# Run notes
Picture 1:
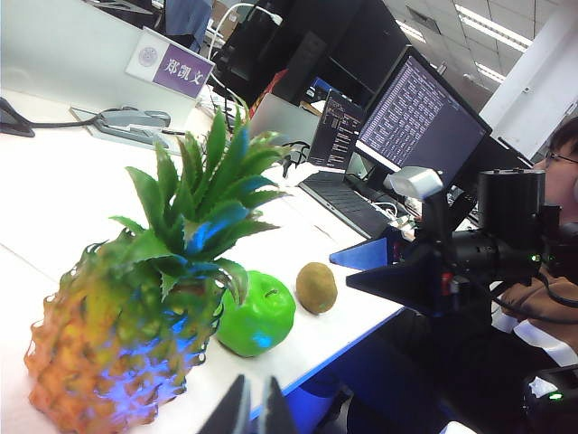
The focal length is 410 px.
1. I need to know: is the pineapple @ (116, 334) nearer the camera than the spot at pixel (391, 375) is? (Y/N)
Y
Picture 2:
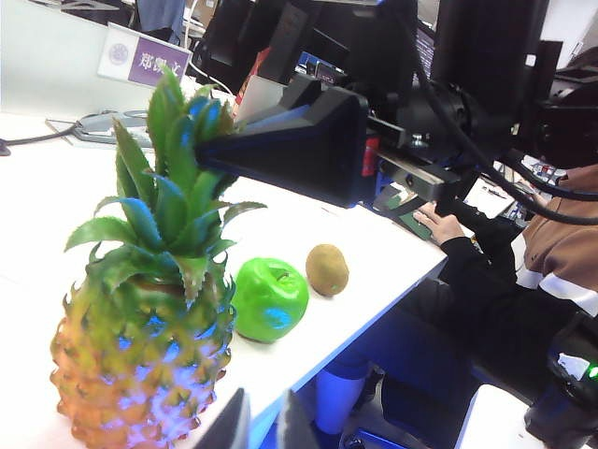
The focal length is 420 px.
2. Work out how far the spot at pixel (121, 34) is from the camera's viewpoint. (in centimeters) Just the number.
71.3
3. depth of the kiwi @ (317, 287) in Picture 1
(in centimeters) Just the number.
53.7
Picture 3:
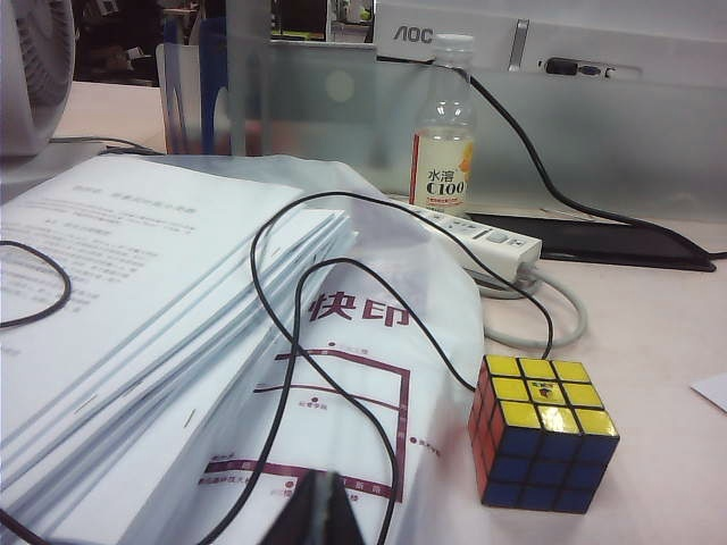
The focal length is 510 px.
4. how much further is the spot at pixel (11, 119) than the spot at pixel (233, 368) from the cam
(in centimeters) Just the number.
23.5
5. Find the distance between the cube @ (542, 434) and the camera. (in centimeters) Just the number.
24.9
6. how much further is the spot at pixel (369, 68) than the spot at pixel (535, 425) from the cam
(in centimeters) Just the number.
35.5
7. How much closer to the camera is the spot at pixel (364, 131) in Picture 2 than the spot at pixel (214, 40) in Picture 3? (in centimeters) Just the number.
25.0
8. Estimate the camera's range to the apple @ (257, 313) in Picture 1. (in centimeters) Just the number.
38.1
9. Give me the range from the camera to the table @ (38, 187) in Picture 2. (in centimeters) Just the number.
49.2
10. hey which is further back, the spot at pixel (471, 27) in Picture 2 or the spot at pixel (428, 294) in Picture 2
spot at pixel (428, 294) in Picture 2
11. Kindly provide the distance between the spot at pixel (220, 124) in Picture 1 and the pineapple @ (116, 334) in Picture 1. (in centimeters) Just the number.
12.1
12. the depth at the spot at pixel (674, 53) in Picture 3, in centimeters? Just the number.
71.1
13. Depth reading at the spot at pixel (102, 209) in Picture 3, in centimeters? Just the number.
38.9
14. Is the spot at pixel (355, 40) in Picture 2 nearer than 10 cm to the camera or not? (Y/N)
N
